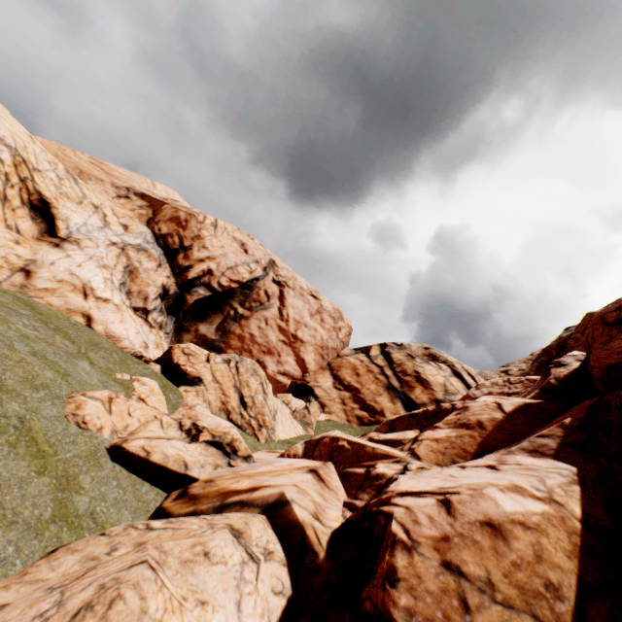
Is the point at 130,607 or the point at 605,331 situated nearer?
the point at 130,607

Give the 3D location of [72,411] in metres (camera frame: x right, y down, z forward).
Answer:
(-8.09, 3.41, 10.55)

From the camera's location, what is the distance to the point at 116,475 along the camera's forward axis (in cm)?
974

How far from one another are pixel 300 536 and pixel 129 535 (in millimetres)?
4038

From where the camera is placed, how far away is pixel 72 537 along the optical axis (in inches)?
295

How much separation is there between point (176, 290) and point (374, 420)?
22.8 m

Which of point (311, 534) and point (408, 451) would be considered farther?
point (408, 451)

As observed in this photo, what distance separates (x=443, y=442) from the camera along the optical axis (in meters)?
13.0

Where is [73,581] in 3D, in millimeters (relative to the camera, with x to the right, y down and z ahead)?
(-3686, 4199, 4824)

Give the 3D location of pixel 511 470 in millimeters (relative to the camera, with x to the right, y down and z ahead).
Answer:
(5470, 4357, 8477)

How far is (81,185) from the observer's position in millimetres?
24641

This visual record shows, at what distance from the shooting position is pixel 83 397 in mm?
11352

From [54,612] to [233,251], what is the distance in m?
30.9

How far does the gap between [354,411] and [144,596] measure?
29.0 m

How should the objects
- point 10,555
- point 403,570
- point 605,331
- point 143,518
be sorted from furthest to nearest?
point 605,331
point 143,518
point 10,555
point 403,570

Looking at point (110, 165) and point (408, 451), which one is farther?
point (110, 165)

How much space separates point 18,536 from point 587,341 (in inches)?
876

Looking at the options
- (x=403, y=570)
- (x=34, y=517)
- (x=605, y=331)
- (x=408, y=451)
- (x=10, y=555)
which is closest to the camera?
(x=403, y=570)

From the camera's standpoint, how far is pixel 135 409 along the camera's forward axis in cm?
1283

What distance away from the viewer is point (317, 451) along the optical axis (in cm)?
1469

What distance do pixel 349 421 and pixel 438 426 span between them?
56.7ft

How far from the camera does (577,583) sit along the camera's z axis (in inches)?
238

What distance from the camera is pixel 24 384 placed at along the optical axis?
10.3 meters
